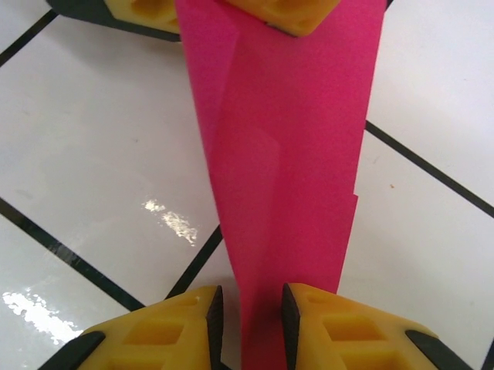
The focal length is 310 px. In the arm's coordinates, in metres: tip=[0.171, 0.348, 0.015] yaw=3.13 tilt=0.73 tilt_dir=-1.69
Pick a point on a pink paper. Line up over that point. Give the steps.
Pink paper: pixel (282, 99)
Spot straight below the gripper: (252, 299)
Gap right in the picture ≈ 0.009 m
Gap up in the picture ≈ 0.062 m
Picture right, in the arm's axes = (cos(yaw), sin(yaw)) = (cos(3.13), sin(3.13)) = (-1.000, 0.012)
Picture up, in the arm's axes = (-sin(yaw), cos(yaw)) = (-0.012, -1.000)
Move = gap right * picture right + gap up * picture up = 0.009 * (-1.000, 0.012) + 0.062 * (-0.012, -1.000) = (-0.010, -0.062) m
Goal = tip + move = (0.171, 0.348) + (-0.010, -0.062) = (0.161, 0.286) m
Length of the move = sqrt((-0.010)^2 + (-0.062)^2) = 0.063 m
Lined up to begin with (within 0.02 m)? 0.063 >= 0.02, so no
